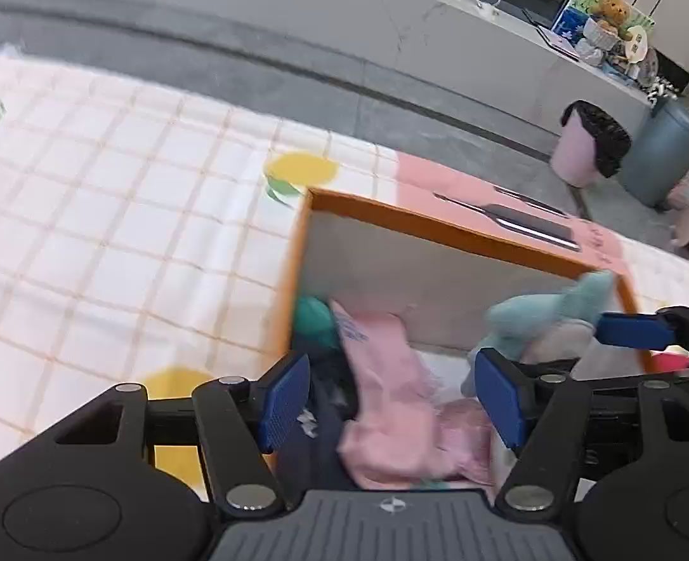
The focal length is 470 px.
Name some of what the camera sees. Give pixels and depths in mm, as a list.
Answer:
- pink bin (587,147): 1274 mm
- grey bin (663,153): 1402 mm
- pink garment (390,394): 261 mm
- orange-rimmed cardboard box (441,229): 246 mm
- cloth (73,204): 306 mm
- dark navy garment (320,432): 224 mm

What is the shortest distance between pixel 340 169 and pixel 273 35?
1250 mm

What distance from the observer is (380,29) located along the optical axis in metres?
1.389

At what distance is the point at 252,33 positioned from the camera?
1.385m

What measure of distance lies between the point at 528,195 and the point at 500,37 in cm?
56.6

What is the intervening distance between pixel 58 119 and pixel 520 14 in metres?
1.703

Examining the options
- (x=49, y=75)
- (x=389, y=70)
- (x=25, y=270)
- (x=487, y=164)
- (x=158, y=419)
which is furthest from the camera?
(x=389, y=70)

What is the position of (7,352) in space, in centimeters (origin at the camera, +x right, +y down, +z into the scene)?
(-20.2, 4.7, 22.8)

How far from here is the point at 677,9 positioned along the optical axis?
52.29 inches

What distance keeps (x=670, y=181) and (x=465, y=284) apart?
5.530 ft

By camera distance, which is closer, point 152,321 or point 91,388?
point 91,388

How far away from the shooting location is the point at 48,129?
0.339m

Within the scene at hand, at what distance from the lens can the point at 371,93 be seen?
135.6 cm

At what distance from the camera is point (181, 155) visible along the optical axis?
0.368 m

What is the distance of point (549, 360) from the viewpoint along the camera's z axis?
0.675 ft

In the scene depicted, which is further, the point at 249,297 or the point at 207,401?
the point at 249,297

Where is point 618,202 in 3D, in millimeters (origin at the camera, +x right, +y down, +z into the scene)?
(970, -267, 1464)

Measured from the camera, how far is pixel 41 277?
264 millimetres
